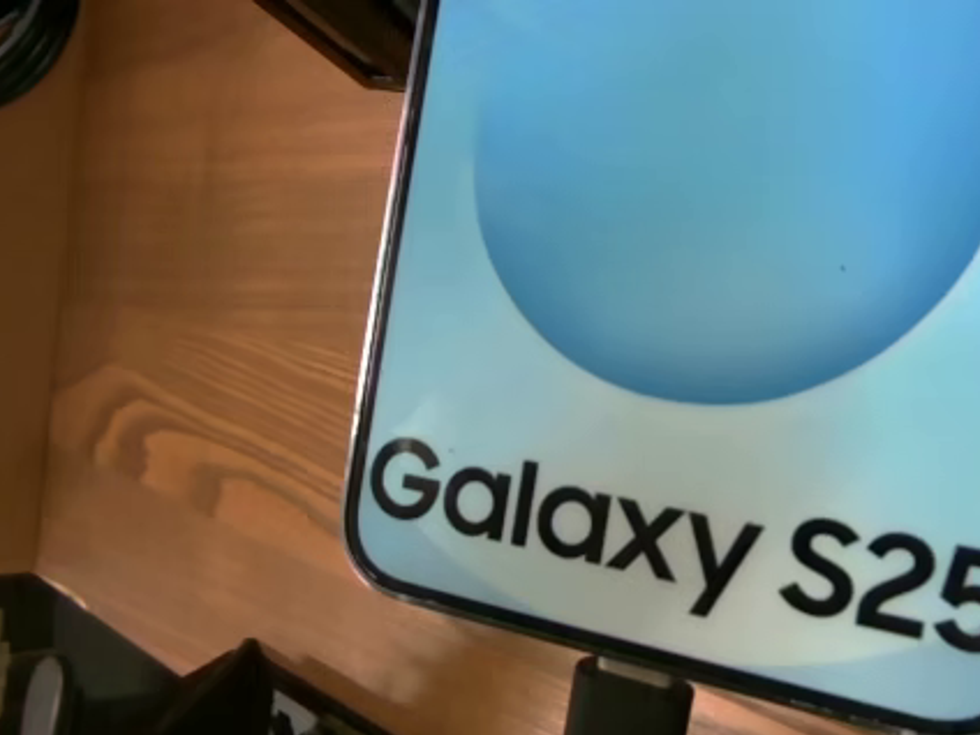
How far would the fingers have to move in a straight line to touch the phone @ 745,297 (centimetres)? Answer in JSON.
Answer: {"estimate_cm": 5.4}
